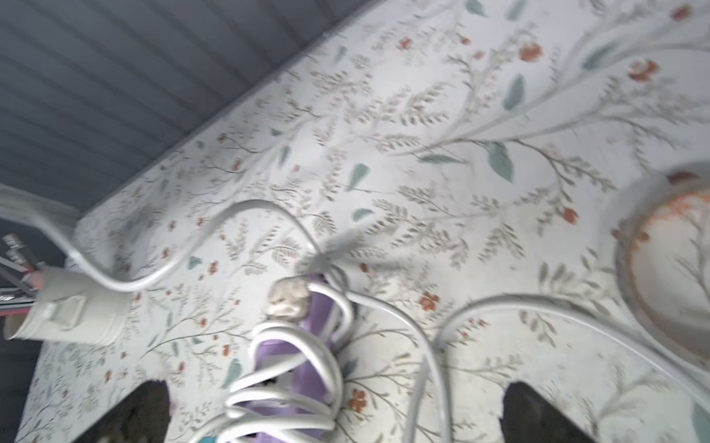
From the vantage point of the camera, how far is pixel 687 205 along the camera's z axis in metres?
0.20

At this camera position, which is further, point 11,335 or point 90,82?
point 90,82

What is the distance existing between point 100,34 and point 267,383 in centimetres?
48.1

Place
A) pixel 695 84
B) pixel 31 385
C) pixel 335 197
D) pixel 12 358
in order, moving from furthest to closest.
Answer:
pixel 12 358 → pixel 31 385 → pixel 335 197 → pixel 695 84

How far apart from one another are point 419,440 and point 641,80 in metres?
0.27

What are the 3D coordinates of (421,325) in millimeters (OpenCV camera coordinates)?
(48, 71, 261)

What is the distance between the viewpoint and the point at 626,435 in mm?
188

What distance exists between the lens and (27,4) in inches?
15.39

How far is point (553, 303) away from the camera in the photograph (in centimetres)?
22.2

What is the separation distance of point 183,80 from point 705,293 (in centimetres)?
60.3

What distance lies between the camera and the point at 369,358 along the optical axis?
275 millimetres

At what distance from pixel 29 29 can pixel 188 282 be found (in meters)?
0.37

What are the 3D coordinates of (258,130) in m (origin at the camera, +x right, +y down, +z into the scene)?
(-0.134, -0.117, 0.460)

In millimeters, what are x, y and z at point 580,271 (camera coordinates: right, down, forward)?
(137, 28, 219)

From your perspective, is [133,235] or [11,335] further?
[133,235]

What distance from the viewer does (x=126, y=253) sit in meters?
0.56

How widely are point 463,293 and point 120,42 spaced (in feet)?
1.72

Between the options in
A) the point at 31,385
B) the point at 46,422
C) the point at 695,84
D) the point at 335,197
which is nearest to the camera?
the point at 695,84

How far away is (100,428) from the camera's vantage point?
0.07 meters

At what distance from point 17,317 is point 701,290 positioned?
696mm

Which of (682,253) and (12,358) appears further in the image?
(12,358)

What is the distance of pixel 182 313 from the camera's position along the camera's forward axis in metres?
0.43

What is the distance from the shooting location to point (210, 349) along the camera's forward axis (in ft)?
1.24
